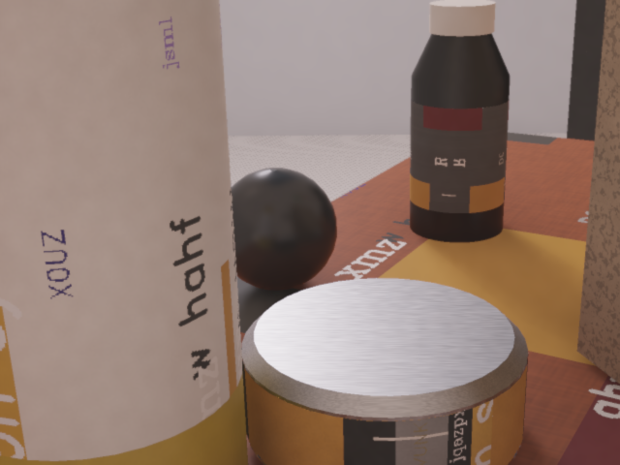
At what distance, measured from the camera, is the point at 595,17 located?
34.82 inches

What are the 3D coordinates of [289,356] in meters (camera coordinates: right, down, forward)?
(-0.006, 0.035, 0.253)

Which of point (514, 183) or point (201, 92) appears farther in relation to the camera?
point (514, 183)

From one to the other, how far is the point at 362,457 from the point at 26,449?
8.5 centimetres

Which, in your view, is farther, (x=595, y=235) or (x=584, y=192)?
(x=584, y=192)

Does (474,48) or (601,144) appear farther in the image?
(474,48)

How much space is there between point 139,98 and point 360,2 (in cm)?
367.0

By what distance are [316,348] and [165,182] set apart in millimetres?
87

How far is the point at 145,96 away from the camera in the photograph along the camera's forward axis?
0.18 metres

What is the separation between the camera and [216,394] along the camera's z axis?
0.22m

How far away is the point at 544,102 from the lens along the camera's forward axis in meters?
3.80

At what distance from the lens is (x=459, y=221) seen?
0.42 m

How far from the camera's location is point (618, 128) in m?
0.28

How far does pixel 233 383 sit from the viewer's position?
0.23 meters

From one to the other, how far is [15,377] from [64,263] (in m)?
0.03

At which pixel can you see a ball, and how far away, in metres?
(281, 229), 0.352 metres

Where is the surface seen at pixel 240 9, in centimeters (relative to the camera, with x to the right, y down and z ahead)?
(-29.2, -94.3, 377.1)

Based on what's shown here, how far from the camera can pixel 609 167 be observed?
285 mm
